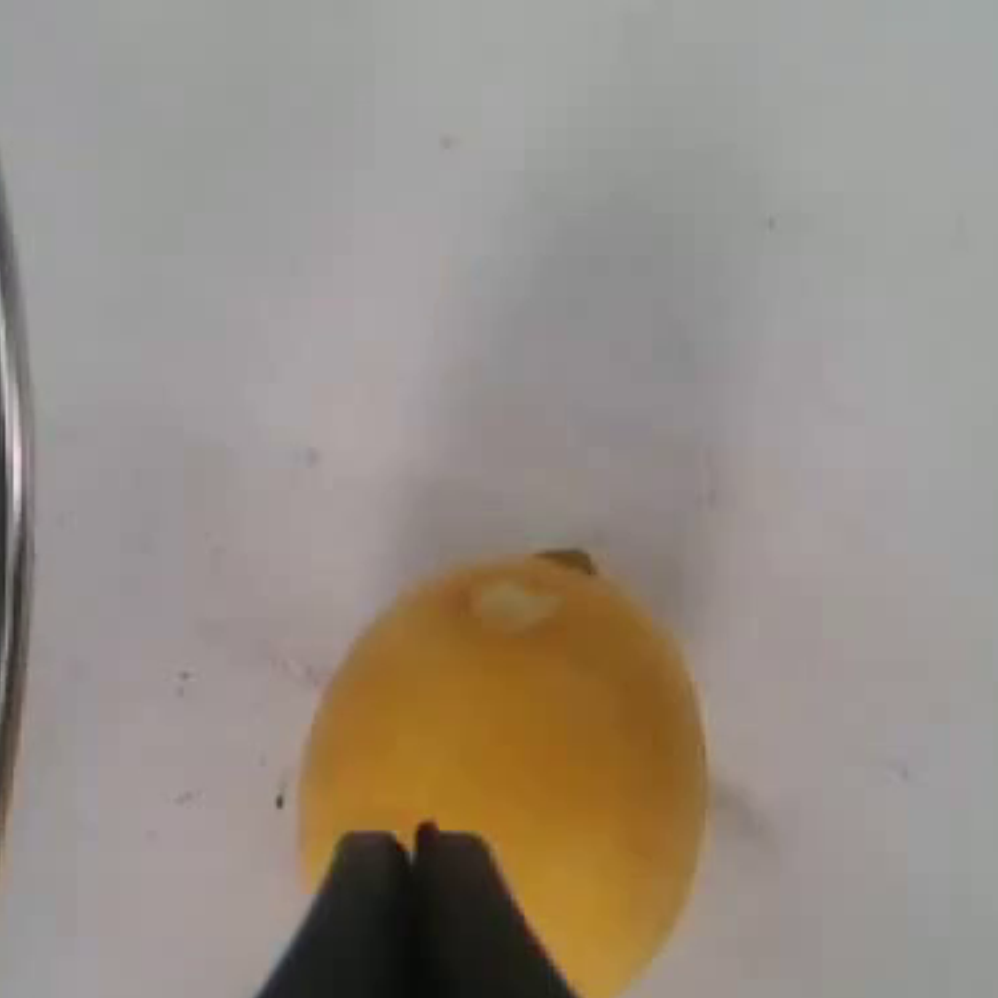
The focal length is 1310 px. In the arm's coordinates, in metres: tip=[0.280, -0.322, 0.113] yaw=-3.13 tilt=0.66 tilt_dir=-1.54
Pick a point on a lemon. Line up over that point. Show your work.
Lemon: at (514, 733)
Where the gripper would land: (410, 955)
Error right in the image ≈ 0.013 m
Error up in the image ≈ 0.025 m
Image right, in the arm's axes = (cos(yaw), sin(yaw)) = (cos(-3.13), sin(-3.13)) = (-1.000, -0.012)
Image up, in the arm's axes = (-sin(yaw), cos(yaw)) = (0.012, -1.000)
Move = error right * image right + error up * image up = 0.013 * (-1.000, -0.012) + 0.025 * (0.012, -1.000) = (-0.013, -0.025) m
Goal = tip + move = (0.280, -0.322) + (-0.013, -0.025) = (0.267, -0.347) m
Distance to move = sqrt((-0.013)^2 + (-0.025)^2) = 0.028 m
Already lined up (within 0.02 m)? 0.028 >= 0.02, so no
